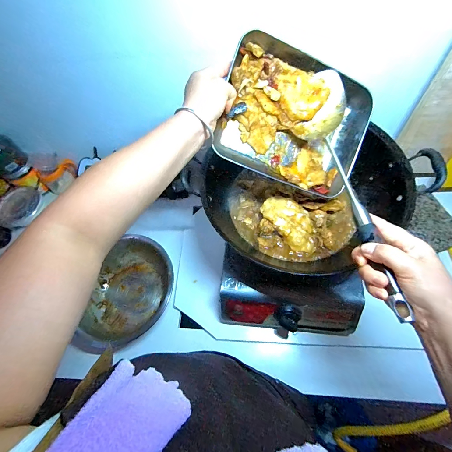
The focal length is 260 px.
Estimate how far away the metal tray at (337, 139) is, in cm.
45.0
